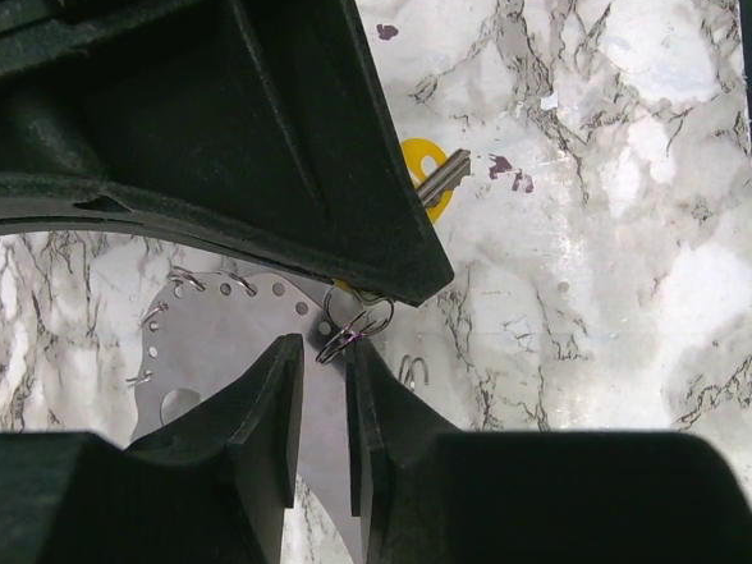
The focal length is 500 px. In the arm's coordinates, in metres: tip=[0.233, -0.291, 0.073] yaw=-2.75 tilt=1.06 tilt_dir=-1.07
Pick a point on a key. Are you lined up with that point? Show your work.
Key: at (452, 172)
Going straight down, the gripper lands at: (345, 354)
Gap right in the picture ≈ 0.039 m
Gap up in the picture ≈ 0.047 m
Picture right, in the arm's axes = (cos(yaw), sin(yaw)) = (cos(-2.75), sin(-2.75)) = (-0.924, -0.382)
Picture up, in the arm's axes = (-sin(yaw), cos(yaw)) = (0.382, -0.924)
Move = gap right * picture right + gap up * picture up = 0.039 * (-0.924, -0.382) + 0.047 * (0.382, -0.924) = (-0.018, -0.058) m
Goal = tip + move = (0.233, -0.291) + (-0.018, -0.058) = (0.215, -0.349) m
Distance to move = sqrt((-0.018)^2 + (-0.058)^2) = 0.061 m
Lined up (within 0.02 m)? 0.061 >= 0.02, so no
